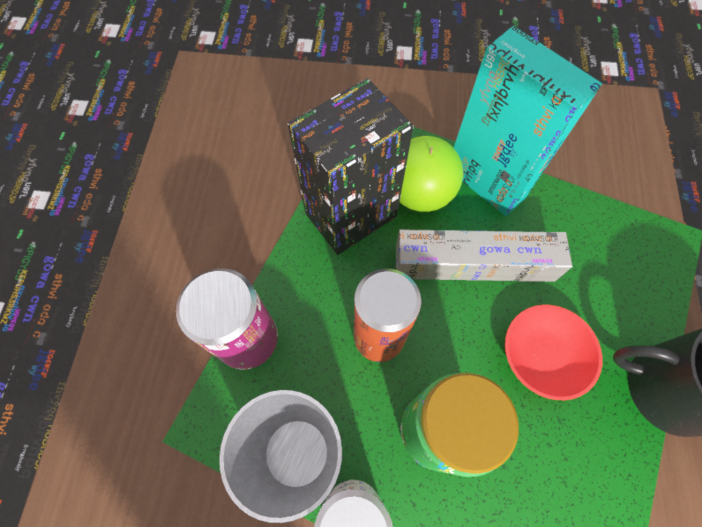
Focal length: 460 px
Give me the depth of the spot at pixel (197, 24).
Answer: 71.8 inches
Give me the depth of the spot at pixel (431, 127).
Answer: 23.3 inches
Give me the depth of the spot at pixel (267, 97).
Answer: 24.1 inches
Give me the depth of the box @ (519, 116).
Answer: 16.6 inches
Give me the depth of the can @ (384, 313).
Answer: 14.0 inches
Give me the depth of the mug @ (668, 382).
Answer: 16.0 inches
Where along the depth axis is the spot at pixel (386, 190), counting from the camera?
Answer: 18.2 inches
